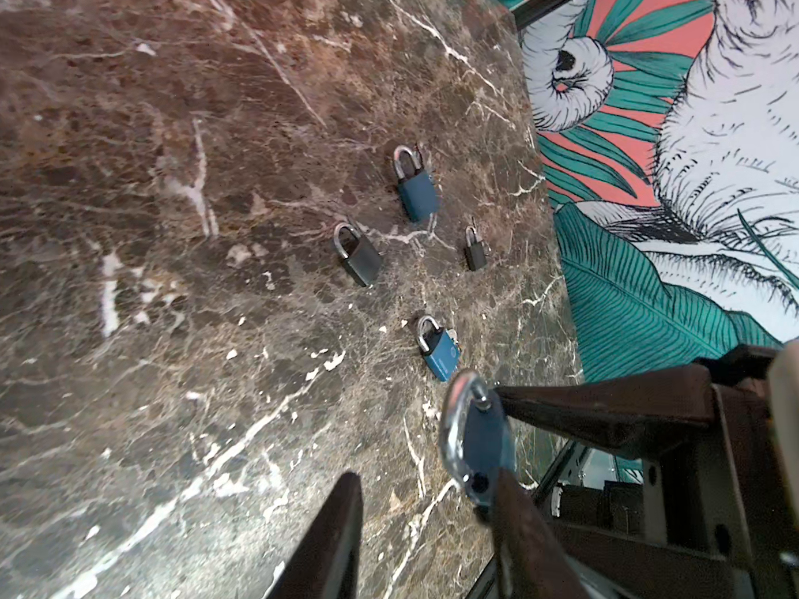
Q: Suppose the marble at (150, 103) stays put and the blue padlock at (415, 185) is blown away from it. Would the blue padlock at (415, 185) drift to the right in the photo?
A: Yes.
Q: If this photo were rotated a quarter turn clockwise, which part would the marble at (150, 103) end up in, top or bottom?
A: Top.
Q: A shout from the camera bounces off each object. Which of the marble at (150, 103) or the smaller black padlock at (473, 252) sends its echo back quicker?
A: The marble.
Q: Pulled directly away from the camera, would the marble at (150, 103) lead the way ahead of the blue padlock at (415, 185)?
A: No.
Q: Sorting by position in the frame with the highest in the image listed first, which of the marble at (150, 103) or the smaller black padlock at (473, 252) comes first?
A: The marble.
Q: If you spun the picture half a turn, which of the marble at (150, 103) or the smaller black padlock at (473, 252) would sit higher in the frame?
A: The smaller black padlock.
